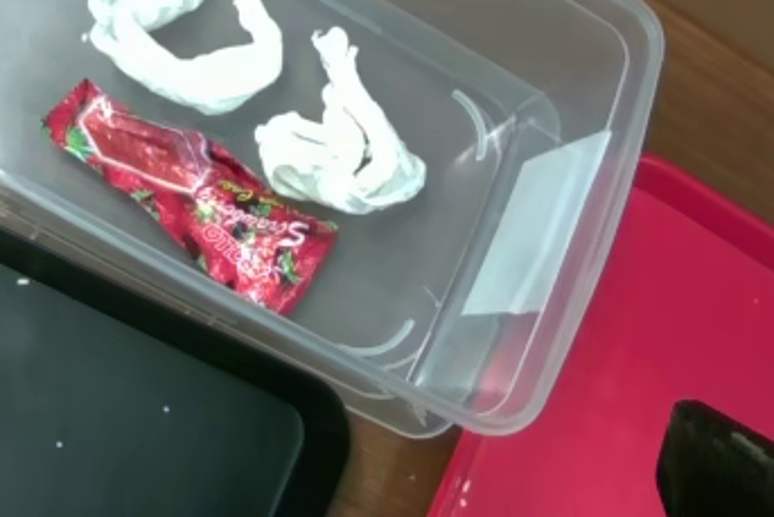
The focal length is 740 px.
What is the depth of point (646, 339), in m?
0.369
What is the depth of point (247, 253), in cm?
32.1
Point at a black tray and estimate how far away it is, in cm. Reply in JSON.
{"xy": [161, 441], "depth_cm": 30.6}
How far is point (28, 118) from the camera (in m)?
0.328
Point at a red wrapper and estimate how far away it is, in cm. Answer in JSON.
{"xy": [260, 244], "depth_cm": 32.2}
